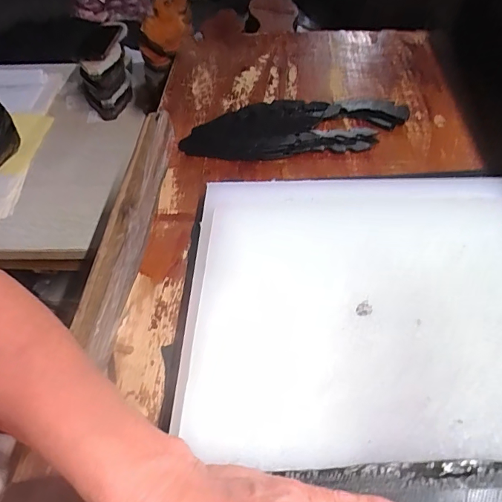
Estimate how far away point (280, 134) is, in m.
0.570
